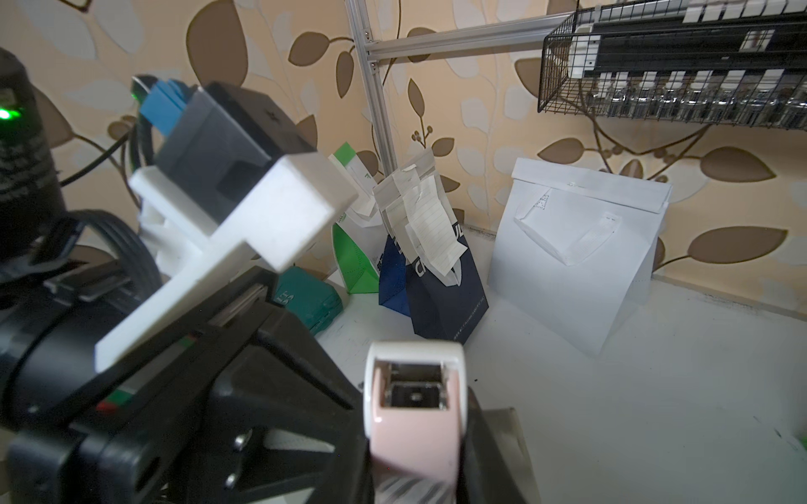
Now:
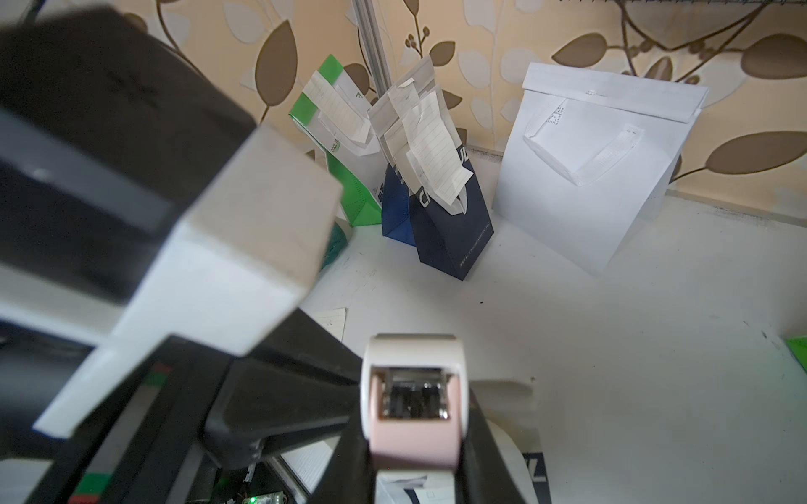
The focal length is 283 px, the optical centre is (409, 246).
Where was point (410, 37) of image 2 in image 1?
[416, 132]
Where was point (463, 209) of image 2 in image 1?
[457, 281]
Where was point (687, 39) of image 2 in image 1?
[651, 147]
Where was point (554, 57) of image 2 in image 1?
[539, 154]
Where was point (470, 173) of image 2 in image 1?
[465, 247]
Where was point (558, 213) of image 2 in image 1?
[550, 290]
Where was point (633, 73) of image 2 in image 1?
[609, 171]
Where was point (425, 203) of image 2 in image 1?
[421, 273]
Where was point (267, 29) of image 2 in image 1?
[295, 120]
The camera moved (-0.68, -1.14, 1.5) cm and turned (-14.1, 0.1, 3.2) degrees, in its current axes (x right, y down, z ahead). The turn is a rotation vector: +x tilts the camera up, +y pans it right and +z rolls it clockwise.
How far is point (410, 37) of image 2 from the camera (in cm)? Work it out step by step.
In image 1: (416, 132)
Lens distortion: small, but non-square pixels can throw off triangulation
Depth ≈ 64.9 cm
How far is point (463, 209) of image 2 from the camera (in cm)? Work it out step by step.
In image 1: (457, 281)
Lens distortion: small
With the camera's turn undone = (457, 281) rotated by (14.1, -0.1, -3.2) degrees = (456, 208)
Shift in x = 456 − 463 = -7 px, too small to triangulate
Depth ≈ 46.4 cm
